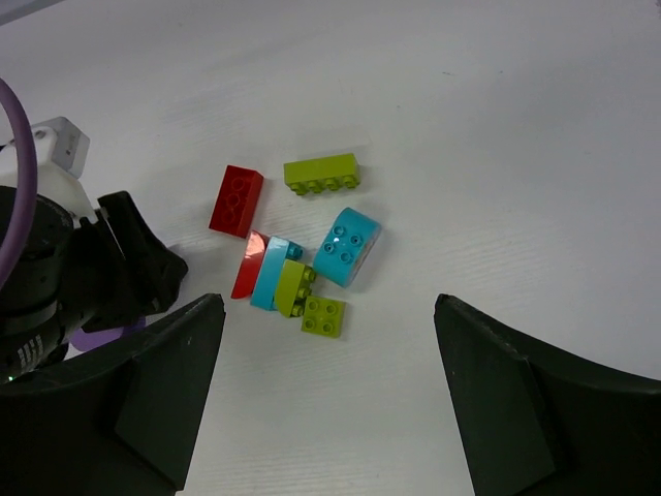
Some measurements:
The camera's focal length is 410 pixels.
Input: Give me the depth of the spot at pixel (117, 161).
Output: About 44.2 centimeters.
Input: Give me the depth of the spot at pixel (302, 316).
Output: About 36.8 centimeters.
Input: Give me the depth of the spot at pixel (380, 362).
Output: About 34.7 centimeters.
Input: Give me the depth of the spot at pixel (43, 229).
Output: About 20.8 centimeters.
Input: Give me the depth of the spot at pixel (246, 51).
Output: About 42.3 centimeters.
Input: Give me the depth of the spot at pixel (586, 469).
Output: About 6.4 centimeters.
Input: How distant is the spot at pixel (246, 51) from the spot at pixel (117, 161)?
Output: About 18.4 centimeters.
